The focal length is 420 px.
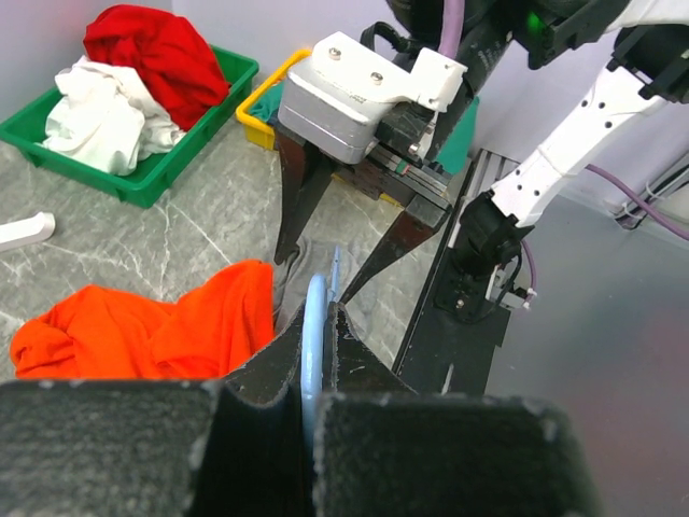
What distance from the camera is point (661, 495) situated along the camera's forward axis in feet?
1.709

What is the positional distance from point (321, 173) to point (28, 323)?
15.33 inches

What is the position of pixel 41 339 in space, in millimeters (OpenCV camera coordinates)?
(-322, 84, 445)

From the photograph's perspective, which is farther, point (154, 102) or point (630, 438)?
point (154, 102)

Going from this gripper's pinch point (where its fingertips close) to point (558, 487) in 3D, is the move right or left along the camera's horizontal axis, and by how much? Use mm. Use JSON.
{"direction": "right", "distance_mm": 21}

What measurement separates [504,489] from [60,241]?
2.281ft

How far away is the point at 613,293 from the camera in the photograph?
687mm

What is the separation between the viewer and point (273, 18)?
0.814 meters

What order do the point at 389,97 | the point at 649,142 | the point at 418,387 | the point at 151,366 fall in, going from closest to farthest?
the point at 389,97, the point at 151,366, the point at 418,387, the point at 649,142

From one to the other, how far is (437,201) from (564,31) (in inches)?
4.85

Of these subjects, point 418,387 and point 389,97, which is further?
point 418,387

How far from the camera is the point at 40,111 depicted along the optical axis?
64.9 cm

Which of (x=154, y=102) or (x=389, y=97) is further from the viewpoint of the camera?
(x=154, y=102)

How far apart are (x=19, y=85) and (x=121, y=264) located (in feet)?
1.171

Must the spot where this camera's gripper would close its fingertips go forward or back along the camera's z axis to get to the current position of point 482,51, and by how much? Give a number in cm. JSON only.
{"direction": "forward", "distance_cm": 9.0}

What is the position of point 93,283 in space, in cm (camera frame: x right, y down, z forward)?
(-33.6, 3.0, 56.2)

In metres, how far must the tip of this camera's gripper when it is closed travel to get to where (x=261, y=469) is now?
0.096

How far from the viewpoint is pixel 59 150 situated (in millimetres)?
603

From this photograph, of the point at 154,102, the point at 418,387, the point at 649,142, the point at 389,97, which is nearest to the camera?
the point at 389,97

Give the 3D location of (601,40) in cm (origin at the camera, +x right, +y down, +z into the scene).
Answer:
(38.8, -33.2, 62.6)

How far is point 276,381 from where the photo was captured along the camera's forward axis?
78 millimetres

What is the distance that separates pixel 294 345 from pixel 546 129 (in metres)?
0.805

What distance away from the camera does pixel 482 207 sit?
1.822ft

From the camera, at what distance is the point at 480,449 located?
0.101 feet

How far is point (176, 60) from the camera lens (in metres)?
0.659

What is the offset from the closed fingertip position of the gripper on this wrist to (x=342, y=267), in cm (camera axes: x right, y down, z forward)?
(0.6, -0.8, 47.0)

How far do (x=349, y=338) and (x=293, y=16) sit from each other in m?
0.848
